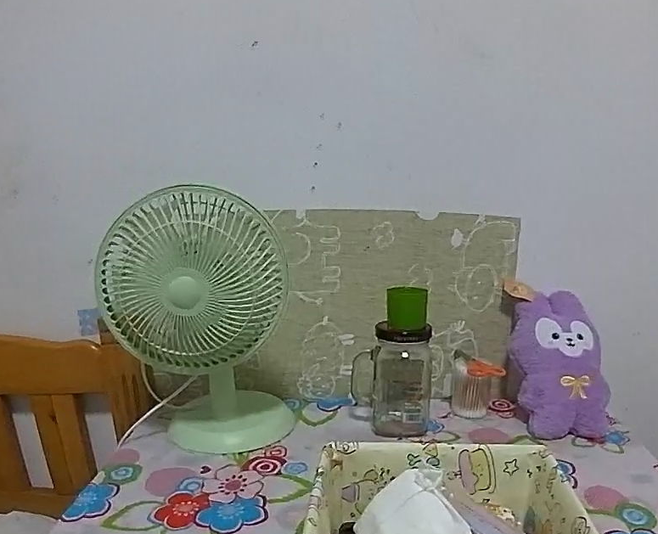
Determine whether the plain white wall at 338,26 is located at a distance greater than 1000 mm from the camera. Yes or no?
No
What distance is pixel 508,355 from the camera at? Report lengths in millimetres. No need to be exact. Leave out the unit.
718
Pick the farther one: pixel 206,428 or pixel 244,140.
pixel 244,140
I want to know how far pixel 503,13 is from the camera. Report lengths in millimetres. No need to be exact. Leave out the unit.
707
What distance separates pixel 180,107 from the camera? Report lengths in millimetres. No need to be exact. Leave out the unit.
739
